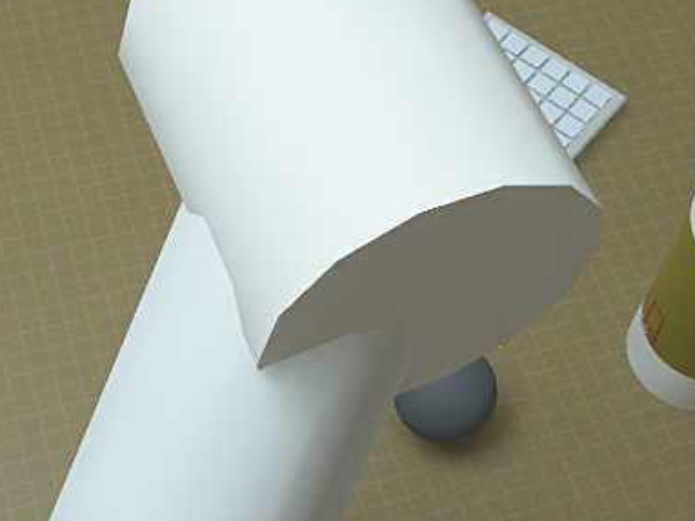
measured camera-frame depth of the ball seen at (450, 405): 86 centimetres
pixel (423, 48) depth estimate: 38 centimetres
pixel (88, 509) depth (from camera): 40 centimetres
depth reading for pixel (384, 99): 37 centimetres
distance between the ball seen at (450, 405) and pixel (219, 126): 50 centimetres
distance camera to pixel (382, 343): 40 centimetres
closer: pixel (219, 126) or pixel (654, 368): pixel (219, 126)
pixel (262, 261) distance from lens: 37 centimetres
